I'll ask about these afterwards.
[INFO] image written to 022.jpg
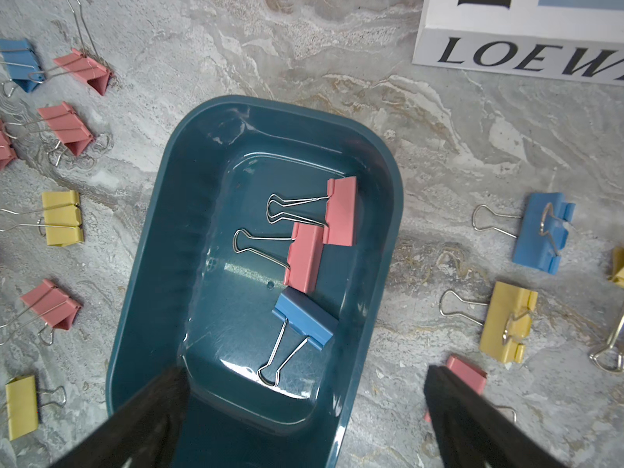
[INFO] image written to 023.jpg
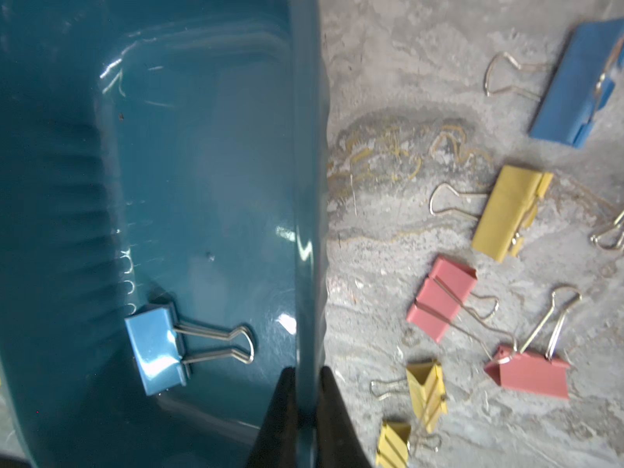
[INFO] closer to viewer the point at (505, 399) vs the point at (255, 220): point at (255, 220)
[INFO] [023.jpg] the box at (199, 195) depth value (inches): 6
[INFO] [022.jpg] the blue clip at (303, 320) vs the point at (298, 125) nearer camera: point at (298, 125)
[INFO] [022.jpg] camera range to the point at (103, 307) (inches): 10
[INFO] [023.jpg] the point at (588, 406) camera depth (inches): 9
